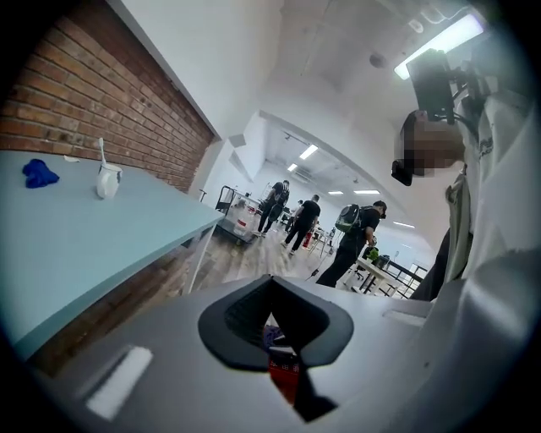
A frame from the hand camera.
camera to the surface at (x=260, y=95) distance pls
158 centimeters

Give the pixel coordinates of the cart.
(x=242, y=222)

